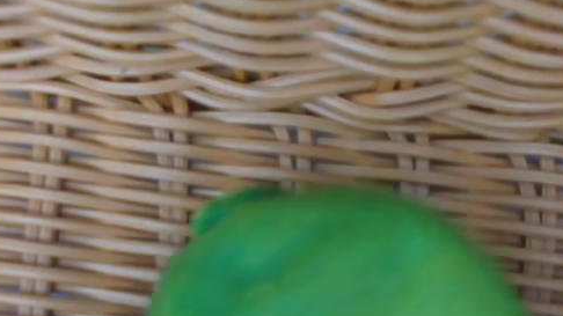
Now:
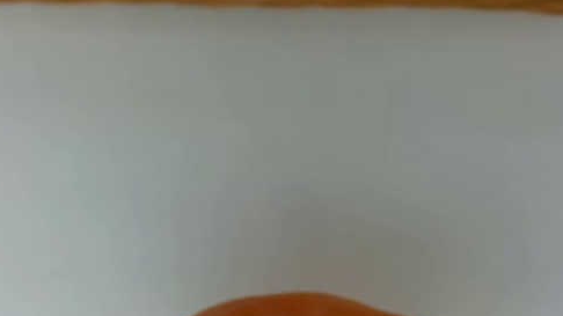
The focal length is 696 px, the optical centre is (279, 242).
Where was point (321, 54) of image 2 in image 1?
out of view
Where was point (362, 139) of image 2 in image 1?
out of view
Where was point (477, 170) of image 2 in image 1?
out of view
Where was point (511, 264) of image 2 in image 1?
out of view
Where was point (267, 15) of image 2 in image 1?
out of view
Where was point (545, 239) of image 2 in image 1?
out of view
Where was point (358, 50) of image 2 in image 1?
out of view
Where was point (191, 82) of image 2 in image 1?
out of view
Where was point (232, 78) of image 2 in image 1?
out of view
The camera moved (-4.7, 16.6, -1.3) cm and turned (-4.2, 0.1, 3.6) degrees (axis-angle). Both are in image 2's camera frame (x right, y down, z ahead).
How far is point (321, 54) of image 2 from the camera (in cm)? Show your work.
Match in image 1: out of view, so can't triangulate
Depth by eye ≈ 19.6 cm
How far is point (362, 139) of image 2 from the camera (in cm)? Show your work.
Match in image 1: out of view, so can't triangulate
Depth by eye ≈ 19.8 cm
